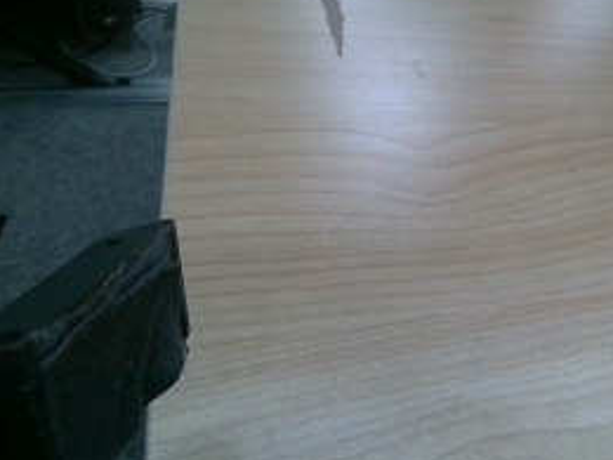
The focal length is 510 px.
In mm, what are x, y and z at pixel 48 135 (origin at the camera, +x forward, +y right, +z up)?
(1195, -547, 203)

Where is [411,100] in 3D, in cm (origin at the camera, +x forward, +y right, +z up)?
(21.1, 4.4, 5.4)

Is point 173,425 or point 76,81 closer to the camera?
point 173,425

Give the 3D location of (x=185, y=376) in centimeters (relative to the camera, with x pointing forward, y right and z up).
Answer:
(12.9, -2.9, -3.5)

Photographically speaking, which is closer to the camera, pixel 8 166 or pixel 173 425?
pixel 173 425

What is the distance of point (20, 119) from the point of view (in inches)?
48.26

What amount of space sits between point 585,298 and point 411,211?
62 millimetres

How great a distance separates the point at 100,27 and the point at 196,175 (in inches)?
50.36

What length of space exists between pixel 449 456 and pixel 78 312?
0.294ft

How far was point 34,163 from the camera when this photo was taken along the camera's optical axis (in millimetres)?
1136

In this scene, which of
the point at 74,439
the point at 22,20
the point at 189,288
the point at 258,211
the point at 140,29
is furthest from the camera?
the point at 140,29

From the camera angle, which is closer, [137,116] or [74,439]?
[74,439]

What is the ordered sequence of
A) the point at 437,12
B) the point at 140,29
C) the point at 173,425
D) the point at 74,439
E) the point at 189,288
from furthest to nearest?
1. the point at 140,29
2. the point at 437,12
3. the point at 189,288
4. the point at 173,425
5. the point at 74,439

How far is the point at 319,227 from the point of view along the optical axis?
0.163m

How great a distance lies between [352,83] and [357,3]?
7.6 cm

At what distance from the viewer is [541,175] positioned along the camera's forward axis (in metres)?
0.183

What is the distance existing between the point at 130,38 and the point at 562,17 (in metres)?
1.307

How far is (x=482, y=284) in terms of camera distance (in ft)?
0.491

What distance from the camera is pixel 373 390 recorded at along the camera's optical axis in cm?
12.7

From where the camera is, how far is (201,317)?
141mm

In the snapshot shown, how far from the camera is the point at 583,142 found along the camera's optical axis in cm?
19.8

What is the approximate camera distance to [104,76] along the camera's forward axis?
4.247ft

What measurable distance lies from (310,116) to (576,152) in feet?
0.355
